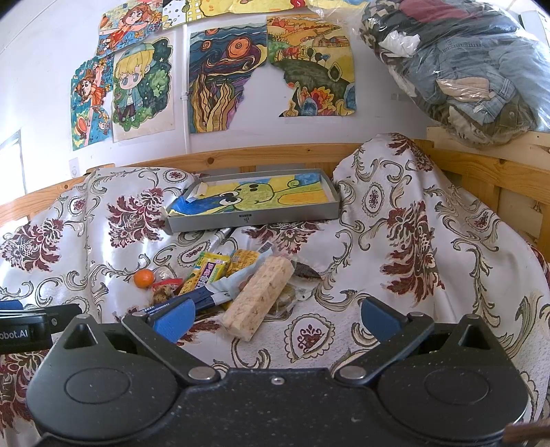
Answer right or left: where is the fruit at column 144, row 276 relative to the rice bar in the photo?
left

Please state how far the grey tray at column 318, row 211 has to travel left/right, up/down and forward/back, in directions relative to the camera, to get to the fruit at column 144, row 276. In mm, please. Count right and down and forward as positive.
[-305, +116, -94]

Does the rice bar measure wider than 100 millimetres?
No.

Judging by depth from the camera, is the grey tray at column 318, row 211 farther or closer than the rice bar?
farther

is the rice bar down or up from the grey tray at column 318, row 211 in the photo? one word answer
down

